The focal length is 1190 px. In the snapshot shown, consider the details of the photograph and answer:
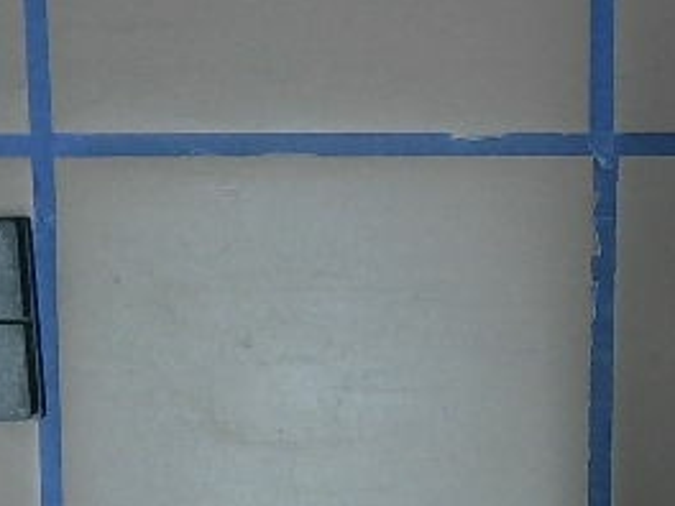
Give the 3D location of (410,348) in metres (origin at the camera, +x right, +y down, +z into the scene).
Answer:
(0.031, 0.041, 0.504)

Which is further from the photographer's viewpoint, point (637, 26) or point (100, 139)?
point (100, 139)

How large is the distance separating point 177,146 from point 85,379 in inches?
4.33

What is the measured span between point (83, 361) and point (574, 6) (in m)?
0.259

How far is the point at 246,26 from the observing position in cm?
50.3

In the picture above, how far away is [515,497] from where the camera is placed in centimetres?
50.3

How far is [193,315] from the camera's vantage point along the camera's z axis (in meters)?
0.516

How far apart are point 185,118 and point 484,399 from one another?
0.573 feet

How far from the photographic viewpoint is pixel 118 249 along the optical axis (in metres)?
0.518

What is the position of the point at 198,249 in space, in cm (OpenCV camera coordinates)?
(-6.0, -0.2, 51.4)

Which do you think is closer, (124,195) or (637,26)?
(637,26)

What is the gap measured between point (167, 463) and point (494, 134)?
0.202 metres

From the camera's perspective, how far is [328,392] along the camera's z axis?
1.675 ft

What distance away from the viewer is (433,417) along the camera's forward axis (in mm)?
505

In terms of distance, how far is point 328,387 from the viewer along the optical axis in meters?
0.510

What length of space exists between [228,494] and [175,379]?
56 mm

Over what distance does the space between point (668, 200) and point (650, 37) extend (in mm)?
67

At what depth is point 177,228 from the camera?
514 mm

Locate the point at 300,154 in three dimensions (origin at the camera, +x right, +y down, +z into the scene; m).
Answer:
(-0.015, -0.042, 0.504)

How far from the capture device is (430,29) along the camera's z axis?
1.617 ft
